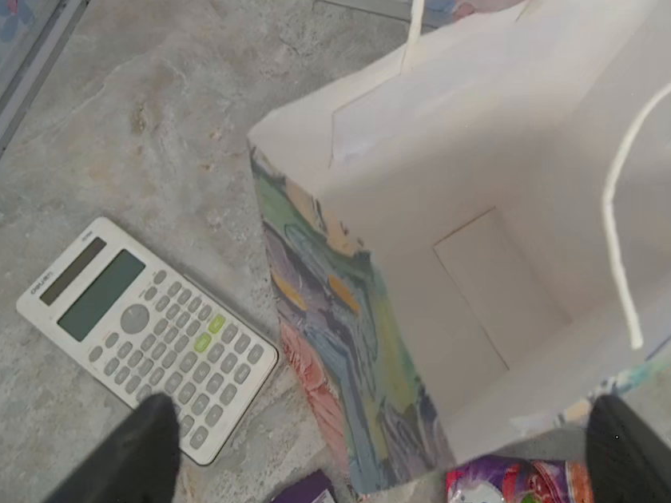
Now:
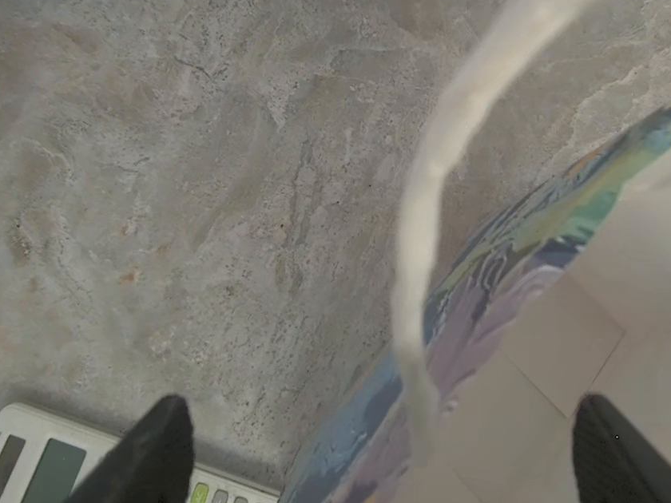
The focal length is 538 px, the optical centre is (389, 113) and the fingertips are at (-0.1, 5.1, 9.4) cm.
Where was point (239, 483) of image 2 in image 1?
[247, 326]
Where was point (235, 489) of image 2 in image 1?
[243, 328]
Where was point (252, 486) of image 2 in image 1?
[255, 332]
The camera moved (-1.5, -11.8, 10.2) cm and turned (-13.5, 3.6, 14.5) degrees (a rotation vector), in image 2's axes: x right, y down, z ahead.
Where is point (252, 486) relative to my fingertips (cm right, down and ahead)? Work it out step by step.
Same point in image 1: (255, 332)
Lens distortion: small
Without the rotation = (255, 332) rotated by (13.5, -3.6, -14.5) degrees = (270, 227)
Shift in y = 227 − 486 = -259 px
Pixels from centre = 227 − 113 = 114 px
Depth = (focal length × move down − pixels from centre × move ahead) ÷ shift = (538 × (-11.8) − 114 × 10.2) ÷ (-259) = (-6348.4 − 1162.8) ÷ (-259) = -7511.2 ÷ (-259) = 29.0 cm
Right of the camera ≈ -7.4 cm
Down from the camera ≈ 18.8 cm
Offset = (right, down, depth) − fingertips = (-7.4, 18.8, 29.0) − (-0.1, 5.1, 9.4) = (-7.3, 13.7, 19.6) cm
If I closed now, would that point be between the fingertips? no
